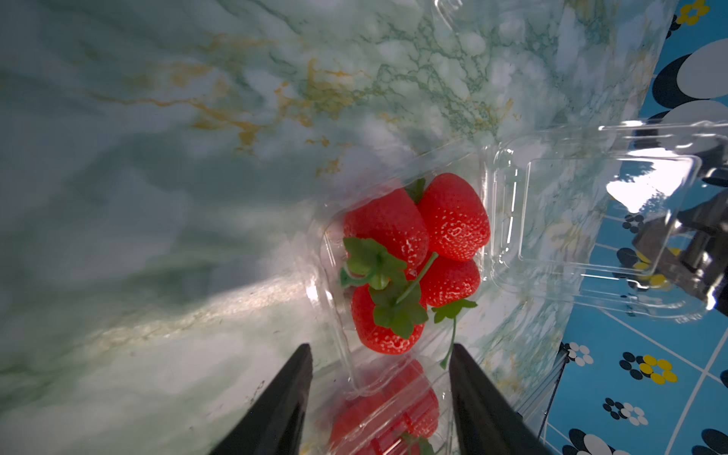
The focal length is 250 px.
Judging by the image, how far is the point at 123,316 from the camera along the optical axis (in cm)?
8.8

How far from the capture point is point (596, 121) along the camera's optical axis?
0.979 ft

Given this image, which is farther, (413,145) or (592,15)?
(592,15)

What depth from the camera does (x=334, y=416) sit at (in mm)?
167

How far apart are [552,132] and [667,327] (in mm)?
484

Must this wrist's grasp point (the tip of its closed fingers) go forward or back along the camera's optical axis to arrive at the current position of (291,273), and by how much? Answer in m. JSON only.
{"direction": "forward", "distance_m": 0.024}

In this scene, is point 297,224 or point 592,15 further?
point 592,15

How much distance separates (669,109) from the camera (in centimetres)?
43.1

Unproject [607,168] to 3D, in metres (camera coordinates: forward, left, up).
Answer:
(0.380, -0.345, 0.064)

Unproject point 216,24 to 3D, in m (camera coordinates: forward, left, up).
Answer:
(0.080, 0.051, 0.056)

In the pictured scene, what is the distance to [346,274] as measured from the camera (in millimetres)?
138

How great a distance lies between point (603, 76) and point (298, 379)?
0.377 metres

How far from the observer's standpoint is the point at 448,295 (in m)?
0.145

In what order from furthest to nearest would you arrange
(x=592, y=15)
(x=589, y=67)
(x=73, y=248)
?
(x=589, y=67) → (x=592, y=15) → (x=73, y=248)

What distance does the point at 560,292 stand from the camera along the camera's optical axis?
16.26 inches

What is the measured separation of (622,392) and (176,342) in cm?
76.4

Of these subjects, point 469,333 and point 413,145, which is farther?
point 469,333

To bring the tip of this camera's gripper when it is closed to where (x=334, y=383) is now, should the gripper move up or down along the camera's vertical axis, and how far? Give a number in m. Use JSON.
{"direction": "down", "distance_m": 0.049}

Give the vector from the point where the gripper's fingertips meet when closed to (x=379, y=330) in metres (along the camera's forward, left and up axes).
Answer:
(0.030, -0.002, -0.003)

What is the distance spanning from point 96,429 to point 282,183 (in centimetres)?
10.7

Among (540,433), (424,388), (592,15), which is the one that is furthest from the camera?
(540,433)

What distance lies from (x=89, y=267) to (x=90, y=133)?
0.126 ft

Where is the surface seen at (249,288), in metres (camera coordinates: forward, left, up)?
(0.109, 0.054, -0.030)

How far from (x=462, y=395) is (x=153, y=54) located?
0.135m

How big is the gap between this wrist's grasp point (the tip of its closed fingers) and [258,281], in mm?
58

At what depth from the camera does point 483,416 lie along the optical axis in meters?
0.066

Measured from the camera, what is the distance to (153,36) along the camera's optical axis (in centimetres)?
7.3
